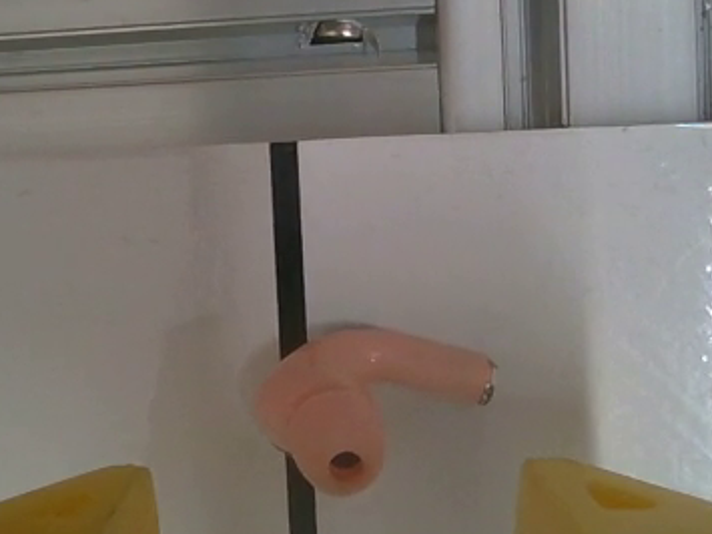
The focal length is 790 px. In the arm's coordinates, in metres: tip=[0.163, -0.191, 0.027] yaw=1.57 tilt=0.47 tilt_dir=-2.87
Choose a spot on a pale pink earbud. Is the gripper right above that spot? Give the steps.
Pale pink earbud: pixel (315, 408)
Where the gripper would land: (339, 493)
Offset right in the picture ≈ -0.002 m
Offset up in the picture ≈ 0.010 m
Picture right, in the arm's axes = (cos(yaw), sin(yaw)) = (cos(1.57), sin(1.57)) = (0.001, 1.000)
Picture up, in the arm's axes = (-sin(yaw), cos(yaw)) = (-1.000, 0.001)
Move = offset right × picture right + offset up × picture up = -0.002 × (0.001, 1.000) + 0.010 × (-1.000, 0.001) = (-0.010, -0.002) m
Target = tip + move = (0.163, -0.191) + (-0.010, -0.002) = (0.153, -0.193) m
Distance to move = √((-0.010)² + (-0.002)²) = 0.010 m
Lined up (within 0.02 m)? 0.010 < 0.02, so yes
